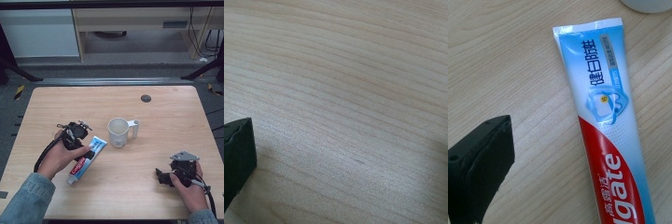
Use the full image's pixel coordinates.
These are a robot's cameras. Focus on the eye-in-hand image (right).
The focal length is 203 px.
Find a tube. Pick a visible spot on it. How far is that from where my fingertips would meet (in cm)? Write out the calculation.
Where the fingertips would meet: at (596, 125), depth ~ 11.4 cm
Tube: at (610, 126), depth ~ 14.2 cm
Forward = object depth - fingertip depth = 14.2 - 11.4 = 2.8 cm
Right of the fingertips ~ 1.2 cm
Down from the fingertips ~ 0.3 cm
Total distance = sqrt(forward**2 + right**2 + down**2) = sqrt(2.8**2 + 1.2**2 + 0.3**2) = 3.1 cm
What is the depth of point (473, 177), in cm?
6.4
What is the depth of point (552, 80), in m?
0.176
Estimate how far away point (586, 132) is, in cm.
14.6
